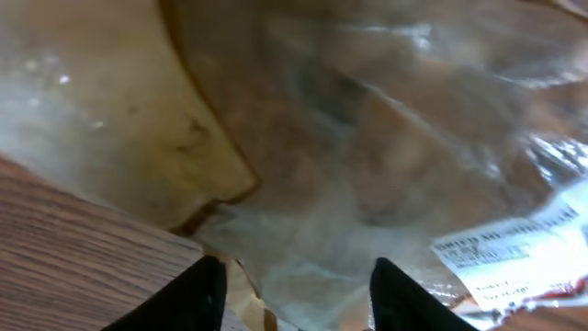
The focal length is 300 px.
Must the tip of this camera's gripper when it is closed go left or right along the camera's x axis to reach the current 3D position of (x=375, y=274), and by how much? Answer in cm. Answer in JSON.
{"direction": "right", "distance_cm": 2.6}

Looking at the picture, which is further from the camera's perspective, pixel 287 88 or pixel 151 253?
pixel 151 253

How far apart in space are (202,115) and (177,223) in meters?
0.04

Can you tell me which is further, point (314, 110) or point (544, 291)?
point (544, 291)

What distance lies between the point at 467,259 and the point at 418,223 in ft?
0.08

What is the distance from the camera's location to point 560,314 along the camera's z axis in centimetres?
12.2

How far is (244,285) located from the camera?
0.12m

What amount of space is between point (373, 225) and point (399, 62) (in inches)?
2.24

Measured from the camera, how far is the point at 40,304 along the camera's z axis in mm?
124

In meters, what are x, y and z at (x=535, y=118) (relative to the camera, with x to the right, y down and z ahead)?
(0.078, -0.016, 0.096)

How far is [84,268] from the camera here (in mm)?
118

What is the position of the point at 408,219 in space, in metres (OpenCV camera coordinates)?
(0.041, 0.019, 0.109)

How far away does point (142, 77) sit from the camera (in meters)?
0.10

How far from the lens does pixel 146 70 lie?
9.4cm

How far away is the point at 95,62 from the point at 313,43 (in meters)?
0.07

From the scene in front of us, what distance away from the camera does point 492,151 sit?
0.328 ft

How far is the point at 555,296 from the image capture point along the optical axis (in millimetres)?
118

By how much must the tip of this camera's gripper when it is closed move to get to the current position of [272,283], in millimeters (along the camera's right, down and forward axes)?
(-8, 13, 24)

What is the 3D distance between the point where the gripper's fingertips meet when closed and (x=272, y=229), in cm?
2.1

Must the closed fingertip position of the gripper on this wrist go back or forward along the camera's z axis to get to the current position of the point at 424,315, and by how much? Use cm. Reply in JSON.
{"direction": "back", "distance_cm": 3.5}

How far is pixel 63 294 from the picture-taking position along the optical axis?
0.12 m

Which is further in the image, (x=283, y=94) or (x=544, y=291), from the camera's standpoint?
(x=544, y=291)

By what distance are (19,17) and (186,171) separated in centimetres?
6.6

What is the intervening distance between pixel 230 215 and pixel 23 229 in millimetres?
80

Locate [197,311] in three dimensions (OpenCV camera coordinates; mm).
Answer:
(-26, 38, 78)
